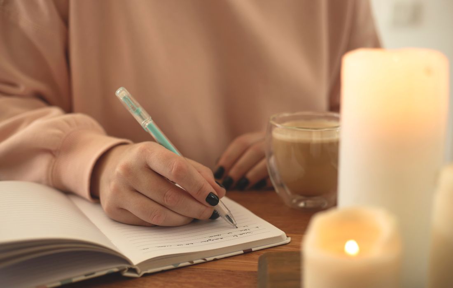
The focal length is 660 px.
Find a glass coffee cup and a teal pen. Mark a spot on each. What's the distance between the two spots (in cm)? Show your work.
Glass coffee cup: pixel (304, 158), depth ~ 53.7 cm
Teal pen: pixel (161, 140), depth ~ 53.4 cm
Offset in the image plane ~ 11.7 cm
Depth offset = 53.7 - 53.4 = 0.3 cm
Total distance = sqrt(offset in the image plane**2 + depth offset**2) = sqrt(11.7**2 + 0.3**2) = 11.7 cm
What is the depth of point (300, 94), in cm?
74.8
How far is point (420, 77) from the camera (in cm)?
36.0
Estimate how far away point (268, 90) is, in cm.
73.7
